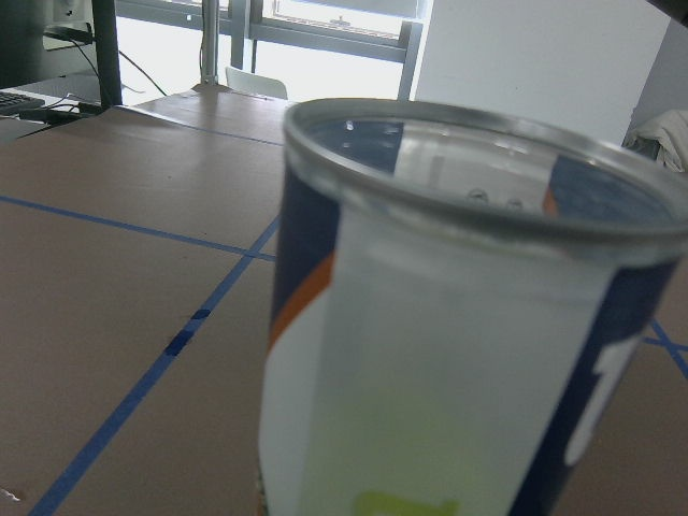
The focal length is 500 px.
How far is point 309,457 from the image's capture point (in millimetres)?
129

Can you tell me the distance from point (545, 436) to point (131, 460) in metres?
0.224

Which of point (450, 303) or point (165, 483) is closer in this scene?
point (450, 303)

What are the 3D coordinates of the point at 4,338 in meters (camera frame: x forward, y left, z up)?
(0.336, 0.229, -0.053)

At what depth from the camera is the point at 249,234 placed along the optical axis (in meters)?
0.529

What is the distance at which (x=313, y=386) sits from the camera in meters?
0.125

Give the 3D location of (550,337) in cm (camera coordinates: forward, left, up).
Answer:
(12.1, -5.0, -1.9)

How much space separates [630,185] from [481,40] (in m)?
2.191

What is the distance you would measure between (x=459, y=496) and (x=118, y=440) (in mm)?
219

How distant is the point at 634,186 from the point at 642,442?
23.7 cm

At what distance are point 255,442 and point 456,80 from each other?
2.181 meters

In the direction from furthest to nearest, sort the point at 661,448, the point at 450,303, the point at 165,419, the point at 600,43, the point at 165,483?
the point at 600,43 > the point at 661,448 > the point at 165,419 > the point at 165,483 > the point at 450,303

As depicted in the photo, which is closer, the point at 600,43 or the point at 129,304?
the point at 129,304

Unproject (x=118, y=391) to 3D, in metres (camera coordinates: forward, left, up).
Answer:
(0.309, 0.140, -0.082)

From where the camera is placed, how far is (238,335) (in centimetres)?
37.6

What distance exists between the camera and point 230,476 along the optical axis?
0.879 ft

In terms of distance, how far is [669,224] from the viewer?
133 mm

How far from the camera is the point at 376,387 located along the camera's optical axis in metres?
0.121

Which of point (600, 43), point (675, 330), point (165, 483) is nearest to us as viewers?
point (165, 483)

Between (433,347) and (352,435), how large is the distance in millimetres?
31

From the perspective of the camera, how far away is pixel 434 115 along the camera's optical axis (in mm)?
205

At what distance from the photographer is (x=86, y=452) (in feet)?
0.881
